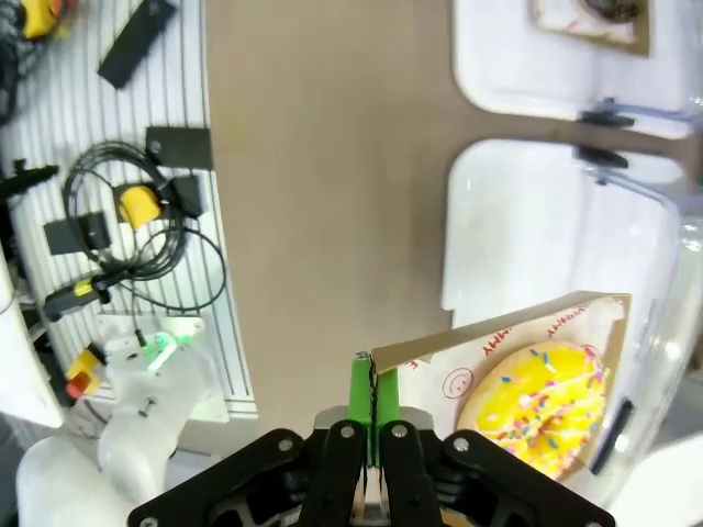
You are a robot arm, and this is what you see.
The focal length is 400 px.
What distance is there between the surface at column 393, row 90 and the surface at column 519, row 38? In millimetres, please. Approximately 138 mm
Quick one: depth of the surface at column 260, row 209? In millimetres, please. Approximately 409 mm
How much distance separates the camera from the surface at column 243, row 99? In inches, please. Approximately 14.2 in
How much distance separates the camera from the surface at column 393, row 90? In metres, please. Approximately 0.355 m
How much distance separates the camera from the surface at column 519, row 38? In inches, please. Approximately 12.5 in
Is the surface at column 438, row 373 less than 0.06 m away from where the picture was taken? No
